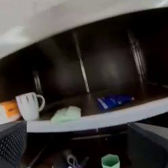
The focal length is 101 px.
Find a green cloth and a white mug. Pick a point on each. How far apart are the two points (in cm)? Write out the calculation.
Green cloth: at (66, 114), depth ≈ 29.9 cm
White mug: at (28, 104), depth ≈ 32.7 cm
Gap in the image plane ≈ 13.8 cm
Depth gap = 32.7 − 29.9 = 2.8 cm
Distance = √(gap in the image plane² + depth gap²) = √(13.8² + 2.8²) = 14.1 cm
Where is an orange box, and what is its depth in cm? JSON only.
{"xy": [1, 112], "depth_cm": 30.4}
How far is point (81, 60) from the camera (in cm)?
67.9
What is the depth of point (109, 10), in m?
0.20
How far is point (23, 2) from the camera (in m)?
1.79
